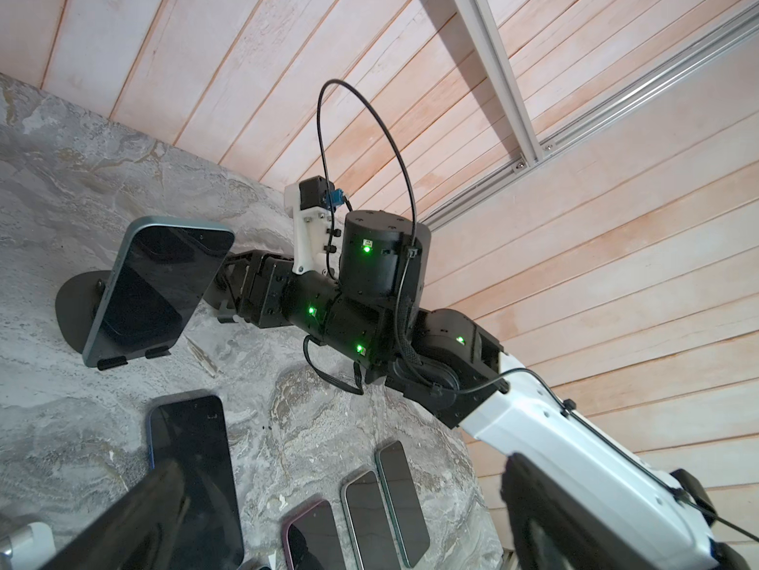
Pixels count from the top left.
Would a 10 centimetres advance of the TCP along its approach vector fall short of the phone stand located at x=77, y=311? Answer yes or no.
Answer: Yes
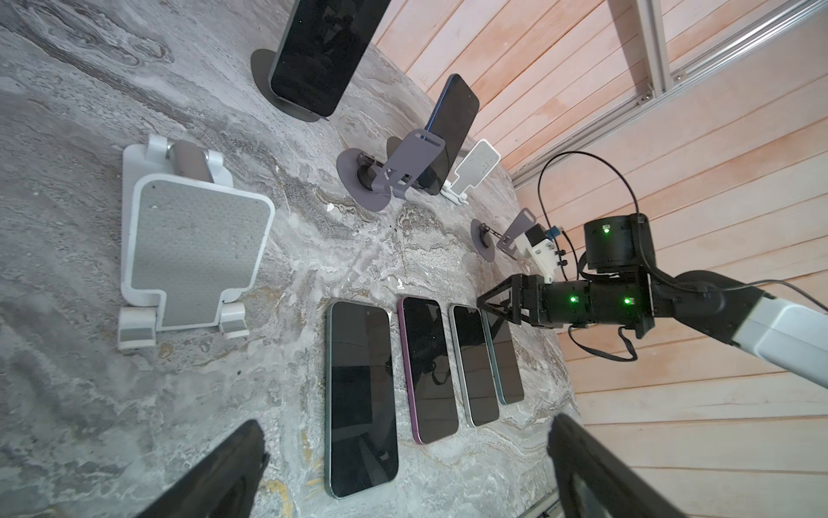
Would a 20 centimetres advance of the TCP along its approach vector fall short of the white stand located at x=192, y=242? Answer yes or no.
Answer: No
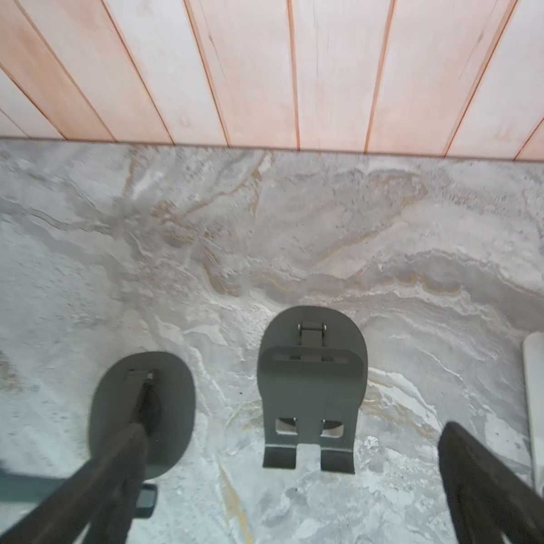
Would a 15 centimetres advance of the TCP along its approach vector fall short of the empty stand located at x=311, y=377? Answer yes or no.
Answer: No
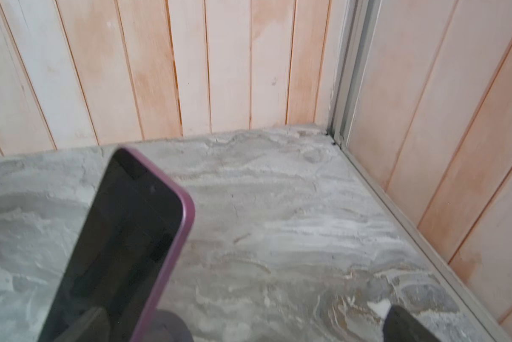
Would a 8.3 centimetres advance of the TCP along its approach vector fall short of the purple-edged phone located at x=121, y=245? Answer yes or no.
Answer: No
